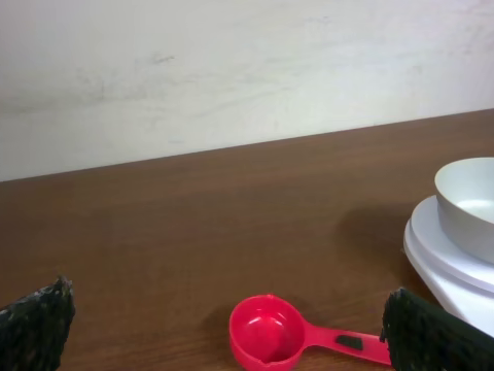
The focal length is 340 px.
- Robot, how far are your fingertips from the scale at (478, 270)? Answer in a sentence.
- The straight-line distance between the gripper tips and the scale at (478, 270) is 26.3 centimetres.
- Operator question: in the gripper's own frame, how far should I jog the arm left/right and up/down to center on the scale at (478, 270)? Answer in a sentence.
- To center the scale at (478, 270) on the tool axis, the gripper moves 19.6 centimetres to the right and 10.6 centimetres down.
